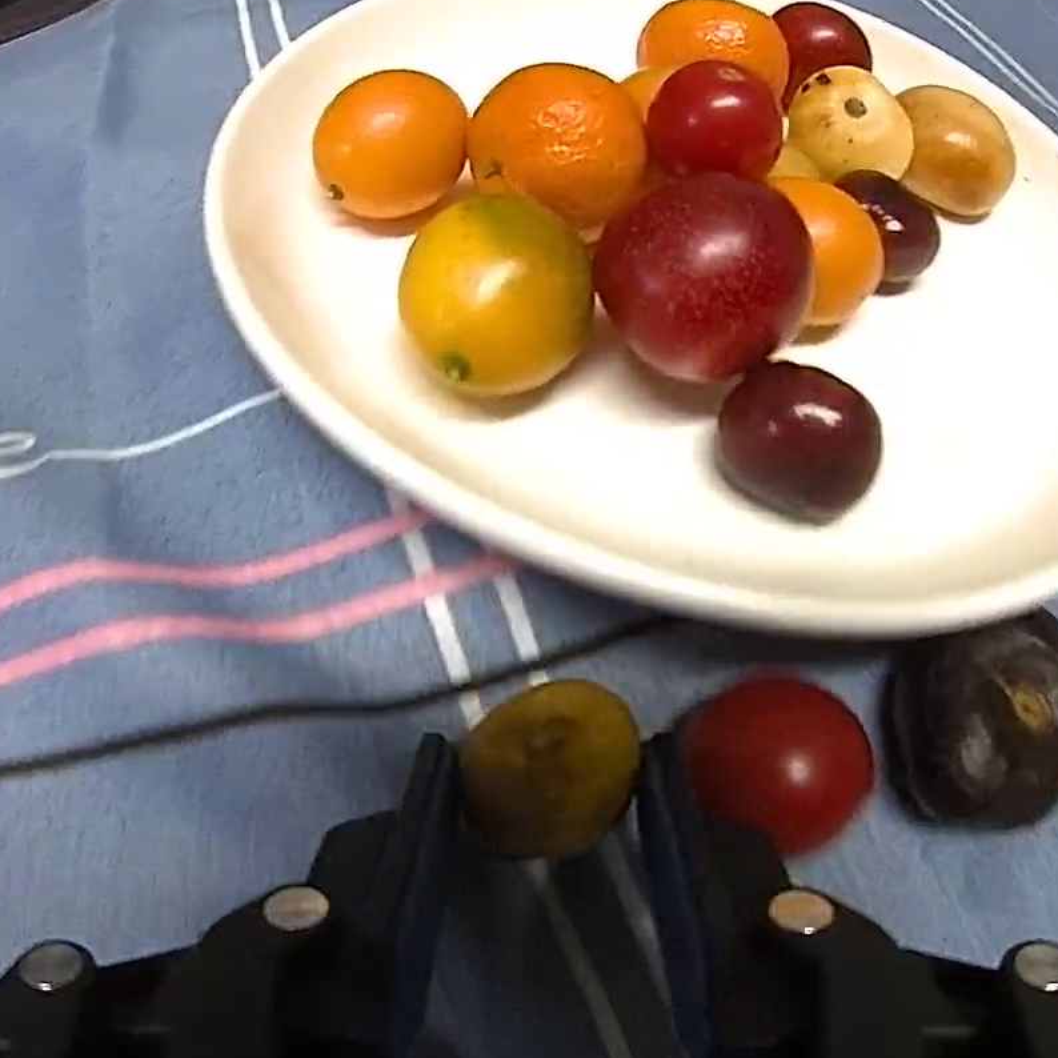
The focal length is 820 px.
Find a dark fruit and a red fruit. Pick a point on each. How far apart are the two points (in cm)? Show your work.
Dark fruit: pixel (798, 437), depth ≈ 14.1 cm
Red fruit: pixel (702, 269), depth ≈ 13.5 cm
Gap across the image ≈ 3.4 cm
Depth gap = 14.1 − 13.5 = 0.6 cm
Distance = √(gap across the image² + depth gap²) = √(3.4² + 0.6²) = 3.5 cm
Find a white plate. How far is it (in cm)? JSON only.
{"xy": [1028, 377], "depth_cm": 18.7}
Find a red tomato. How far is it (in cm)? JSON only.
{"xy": [710, 119], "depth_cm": 15.1}
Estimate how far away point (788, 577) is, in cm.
13.9
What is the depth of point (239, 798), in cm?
13.0
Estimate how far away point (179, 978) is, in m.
0.07
